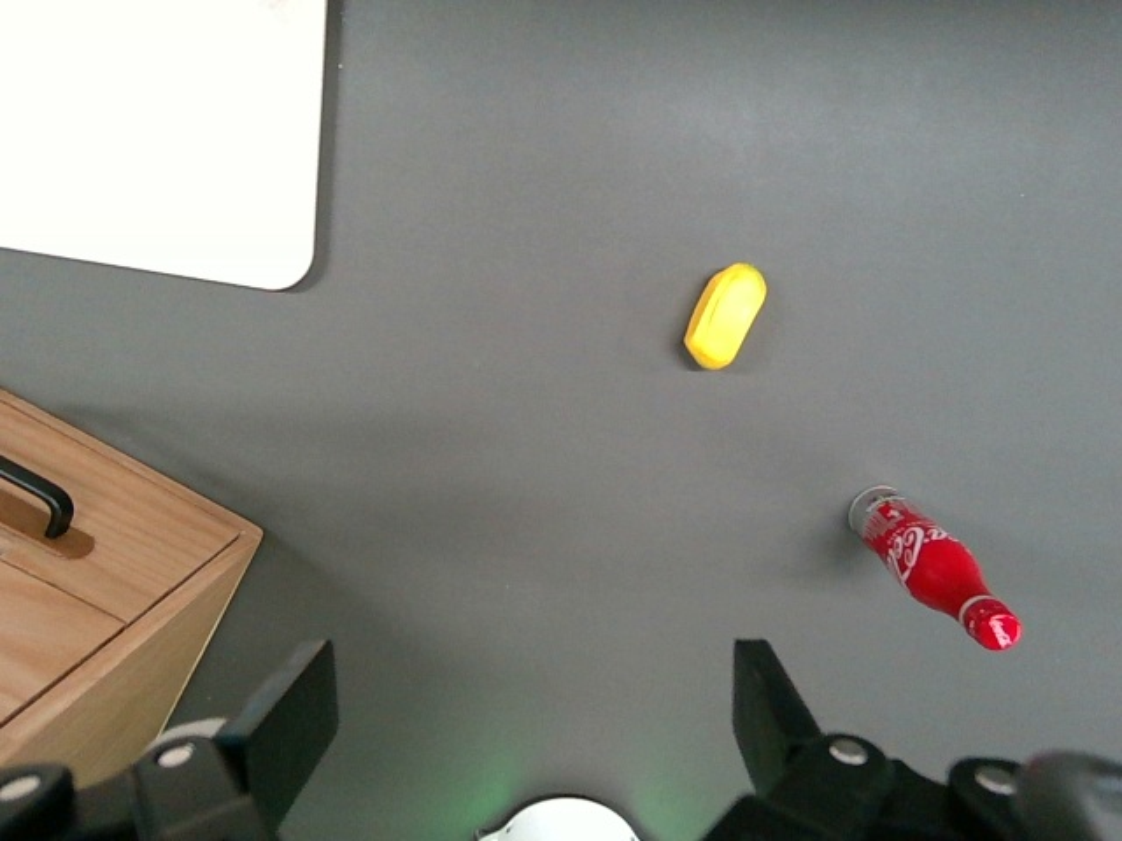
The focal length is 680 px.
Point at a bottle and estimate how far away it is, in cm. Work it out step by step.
Pixel: (930, 575)
Edge pixels: (911, 595), (963, 543)
Size in pixels = √((963 - 911)² + (595 - 543)²) = 74 px
Physical size ≈ 5.3 cm
Distance from the camera = focal length · physical size / size in pixels = 680 · 5.3 / 74 = 48.7 cm
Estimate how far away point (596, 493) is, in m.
0.585
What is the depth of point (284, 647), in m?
0.629
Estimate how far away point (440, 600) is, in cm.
61.4
